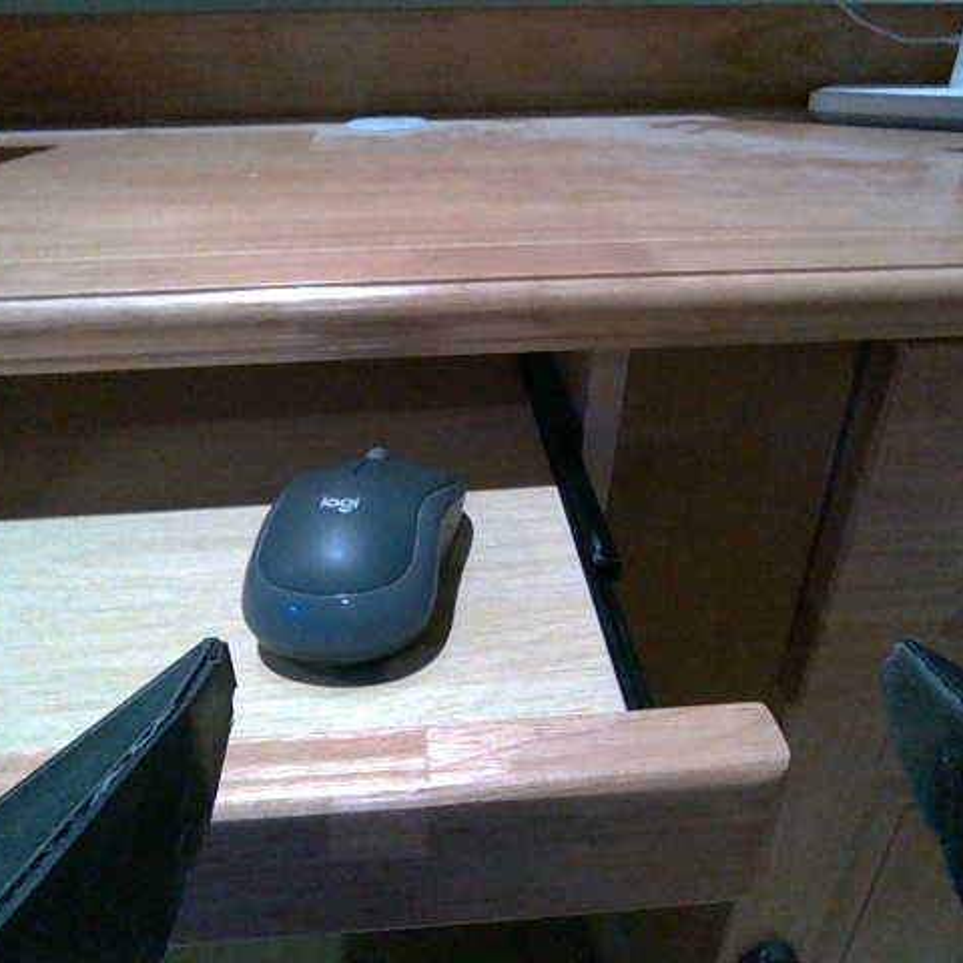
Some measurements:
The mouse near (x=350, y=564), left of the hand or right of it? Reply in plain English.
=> To grasp the mouse near (x=350, y=564), the jaws have to slide left.
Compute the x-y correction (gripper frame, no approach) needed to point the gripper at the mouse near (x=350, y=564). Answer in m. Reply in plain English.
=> The sideways and vertical offset from the gripper's axis to the mouse near (x=350, y=564) is 0.044 m left and 0.052 m down.
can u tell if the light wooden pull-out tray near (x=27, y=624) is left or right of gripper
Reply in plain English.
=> With the gripper as reference, the light wooden pull-out tray near (x=27, y=624) sits to the left.
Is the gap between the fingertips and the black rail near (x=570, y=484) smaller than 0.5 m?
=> yes
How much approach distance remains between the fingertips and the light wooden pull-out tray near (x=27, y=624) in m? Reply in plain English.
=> The fingertips would come level with the light wooden pull-out tray near (x=27, y=624) after a forward move of 0.108 m.
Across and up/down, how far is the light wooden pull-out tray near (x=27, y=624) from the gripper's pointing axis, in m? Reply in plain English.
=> The alignment correction needed for the light wooden pull-out tray near (x=27, y=624) in the gripper's frame is 0.145 m left and 0.083 m down.
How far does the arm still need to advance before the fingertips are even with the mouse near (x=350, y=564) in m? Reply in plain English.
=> Ignoring sideways offset, the mouse near (x=350, y=564) is ahead of the fingertips along the gripper's pointing direction by 0.096 m.
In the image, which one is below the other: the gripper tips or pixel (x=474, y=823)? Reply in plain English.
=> In the image, pixel (x=474, y=823) is below the gripper tips.
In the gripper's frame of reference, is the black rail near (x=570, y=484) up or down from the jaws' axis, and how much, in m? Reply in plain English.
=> The TCP, moving up or down in the tool frame to center on the black rail near (x=570, y=484), needs to go 0.076 m down.
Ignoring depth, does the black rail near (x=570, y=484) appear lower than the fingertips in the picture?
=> No.
